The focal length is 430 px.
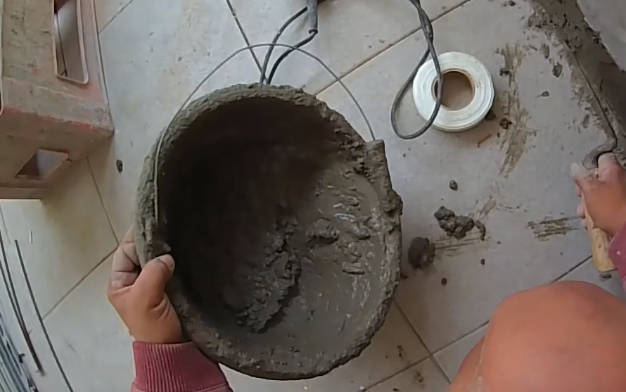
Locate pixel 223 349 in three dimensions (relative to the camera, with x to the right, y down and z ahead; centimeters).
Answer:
(-8.5, 13.2, 36.0)

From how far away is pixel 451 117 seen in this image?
0.53 m

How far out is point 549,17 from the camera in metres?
0.50

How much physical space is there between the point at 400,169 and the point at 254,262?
23.2 cm

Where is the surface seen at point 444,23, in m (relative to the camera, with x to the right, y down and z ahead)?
(0.178, -0.244, 0.555)

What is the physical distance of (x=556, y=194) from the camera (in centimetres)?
50.7

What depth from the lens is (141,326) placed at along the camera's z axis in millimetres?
322

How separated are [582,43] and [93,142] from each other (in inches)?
31.45

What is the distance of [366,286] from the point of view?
47.1 cm

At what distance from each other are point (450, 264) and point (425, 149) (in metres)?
0.16

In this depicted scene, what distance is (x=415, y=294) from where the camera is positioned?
573mm

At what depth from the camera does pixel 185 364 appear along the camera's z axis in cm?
33.3

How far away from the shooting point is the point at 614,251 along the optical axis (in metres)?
0.36

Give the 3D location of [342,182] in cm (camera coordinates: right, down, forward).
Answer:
(3.5, -1.6, 49.9)

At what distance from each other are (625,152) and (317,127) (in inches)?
16.42

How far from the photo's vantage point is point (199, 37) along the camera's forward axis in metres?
0.69

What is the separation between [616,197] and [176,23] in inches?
28.51
